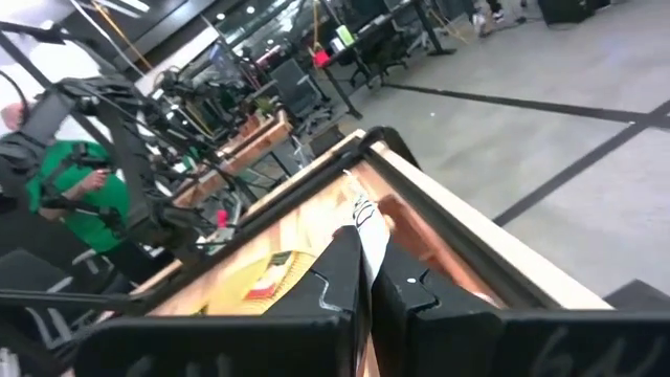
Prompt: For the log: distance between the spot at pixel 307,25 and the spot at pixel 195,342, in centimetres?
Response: Somewhere around 506.1 centimetres.

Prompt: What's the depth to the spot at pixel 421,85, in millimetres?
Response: Its depth is about 3940 millimetres.

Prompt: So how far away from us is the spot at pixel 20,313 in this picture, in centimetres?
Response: The spot at pixel 20,313 sits about 230.9 centimetres away.

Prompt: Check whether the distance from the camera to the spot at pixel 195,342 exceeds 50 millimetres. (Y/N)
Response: N.

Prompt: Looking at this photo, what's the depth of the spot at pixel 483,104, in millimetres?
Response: Maybe 2594 millimetres.

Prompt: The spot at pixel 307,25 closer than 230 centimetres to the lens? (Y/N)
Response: N.

